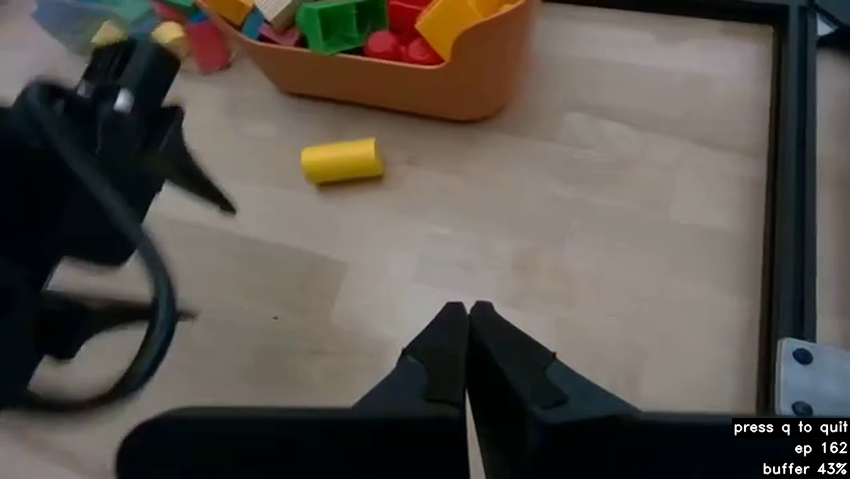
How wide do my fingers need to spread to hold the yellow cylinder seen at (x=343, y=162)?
My estimate is 3.3 cm.
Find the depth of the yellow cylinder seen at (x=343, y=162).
Estimated at 34.6 cm.
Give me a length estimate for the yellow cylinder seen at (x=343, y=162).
My estimate is 6.5 cm.
